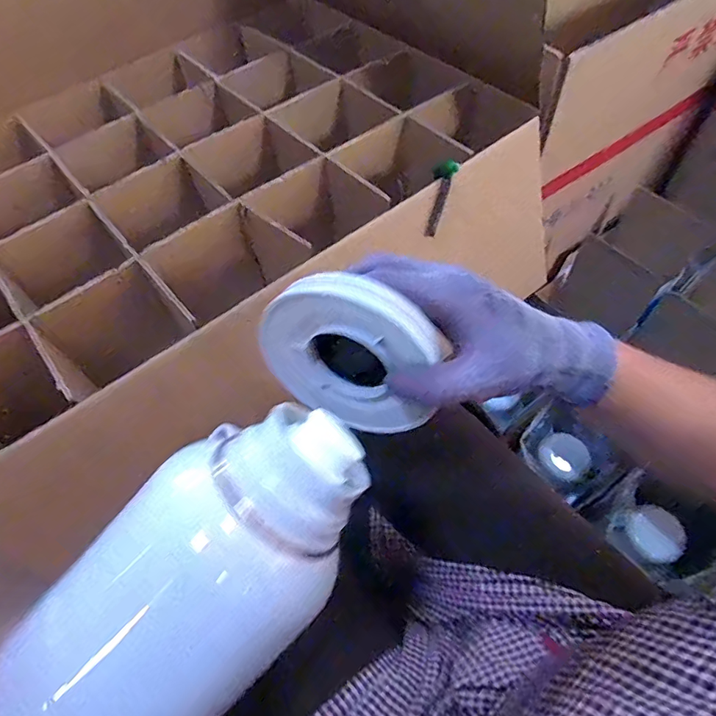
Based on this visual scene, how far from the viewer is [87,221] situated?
1.643 feet

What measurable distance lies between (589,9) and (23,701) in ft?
4.74

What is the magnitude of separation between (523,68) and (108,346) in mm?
551

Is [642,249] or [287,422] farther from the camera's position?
[642,249]

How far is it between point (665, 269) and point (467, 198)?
1.414 ft

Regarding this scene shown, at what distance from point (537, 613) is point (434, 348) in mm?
288

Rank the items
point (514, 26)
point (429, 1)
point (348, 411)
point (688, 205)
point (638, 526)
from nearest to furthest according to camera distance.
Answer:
point (348, 411) < point (514, 26) < point (429, 1) < point (638, 526) < point (688, 205)

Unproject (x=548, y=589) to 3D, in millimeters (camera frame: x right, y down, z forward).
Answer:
(170, 207, 429)

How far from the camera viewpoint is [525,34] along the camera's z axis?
1.601ft

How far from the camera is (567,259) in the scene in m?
0.81

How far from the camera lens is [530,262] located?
0.64 m

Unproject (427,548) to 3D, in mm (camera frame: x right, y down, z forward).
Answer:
(71, 194, 490)

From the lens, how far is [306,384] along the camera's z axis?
13.73 inches

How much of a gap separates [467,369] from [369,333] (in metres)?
0.06

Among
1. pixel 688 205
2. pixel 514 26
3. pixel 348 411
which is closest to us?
pixel 348 411

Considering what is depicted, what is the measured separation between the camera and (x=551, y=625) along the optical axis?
40.7 centimetres

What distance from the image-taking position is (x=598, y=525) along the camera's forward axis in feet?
2.17

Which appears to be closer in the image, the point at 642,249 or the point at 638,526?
the point at 638,526

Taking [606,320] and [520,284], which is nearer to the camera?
[520,284]

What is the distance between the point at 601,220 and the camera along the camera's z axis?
78.2cm

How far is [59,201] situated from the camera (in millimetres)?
604

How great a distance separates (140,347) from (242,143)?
0.866 feet

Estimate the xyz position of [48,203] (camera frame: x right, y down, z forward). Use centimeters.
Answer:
(-38.7, -19.3, 60.0)
